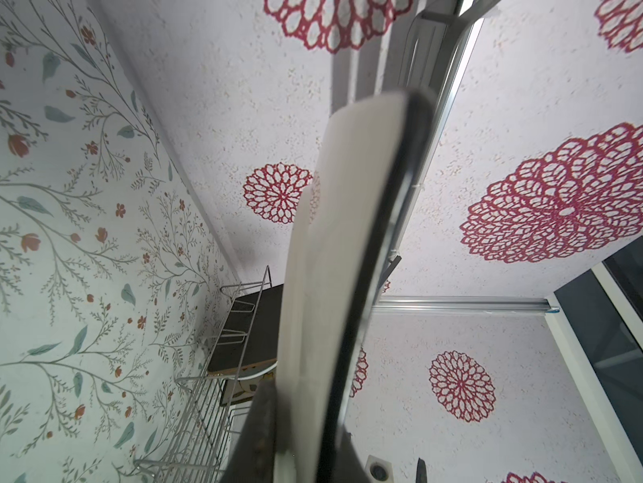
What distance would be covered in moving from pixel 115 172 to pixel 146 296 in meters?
0.158

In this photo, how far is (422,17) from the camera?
0.857ft

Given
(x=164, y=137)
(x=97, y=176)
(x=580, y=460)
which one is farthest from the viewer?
(x=580, y=460)

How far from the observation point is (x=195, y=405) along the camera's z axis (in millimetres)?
450

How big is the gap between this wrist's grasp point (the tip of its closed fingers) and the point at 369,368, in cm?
82.8

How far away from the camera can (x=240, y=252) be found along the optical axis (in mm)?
731

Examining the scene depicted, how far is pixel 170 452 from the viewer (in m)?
0.399

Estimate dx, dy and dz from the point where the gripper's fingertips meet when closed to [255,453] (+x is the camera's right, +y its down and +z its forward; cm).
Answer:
(-0.4, -0.5, -3.3)

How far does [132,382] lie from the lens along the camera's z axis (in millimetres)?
324

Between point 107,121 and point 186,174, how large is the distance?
0.213 metres

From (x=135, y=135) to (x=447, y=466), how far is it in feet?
3.122

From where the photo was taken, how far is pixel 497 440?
2.480 ft

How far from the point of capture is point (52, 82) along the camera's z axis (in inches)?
8.81

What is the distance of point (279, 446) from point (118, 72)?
0.413 m

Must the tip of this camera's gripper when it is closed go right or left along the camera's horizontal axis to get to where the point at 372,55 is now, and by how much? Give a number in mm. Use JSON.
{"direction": "right", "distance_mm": 77}

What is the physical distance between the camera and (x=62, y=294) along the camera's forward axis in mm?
231

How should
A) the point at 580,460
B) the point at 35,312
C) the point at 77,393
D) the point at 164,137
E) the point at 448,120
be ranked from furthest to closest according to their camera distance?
the point at 580,460, the point at 448,120, the point at 164,137, the point at 77,393, the point at 35,312

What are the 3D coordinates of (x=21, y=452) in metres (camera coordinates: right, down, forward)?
(-0.244, 0.161, 0.195)

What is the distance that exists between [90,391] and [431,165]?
0.575m

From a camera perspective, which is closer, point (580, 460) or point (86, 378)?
point (86, 378)

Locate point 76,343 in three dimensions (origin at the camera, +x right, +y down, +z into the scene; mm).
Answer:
(-245, 95, 245)

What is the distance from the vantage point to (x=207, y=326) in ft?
1.803

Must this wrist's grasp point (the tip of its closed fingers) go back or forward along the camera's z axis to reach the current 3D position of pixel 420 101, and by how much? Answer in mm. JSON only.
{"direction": "back", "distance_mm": 45}

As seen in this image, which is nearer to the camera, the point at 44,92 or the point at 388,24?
the point at 44,92

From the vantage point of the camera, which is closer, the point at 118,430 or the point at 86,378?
the point at 86,378

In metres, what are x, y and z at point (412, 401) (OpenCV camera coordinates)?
(0.252, 0.425, 0.799)

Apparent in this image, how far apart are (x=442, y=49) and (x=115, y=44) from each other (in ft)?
1.213
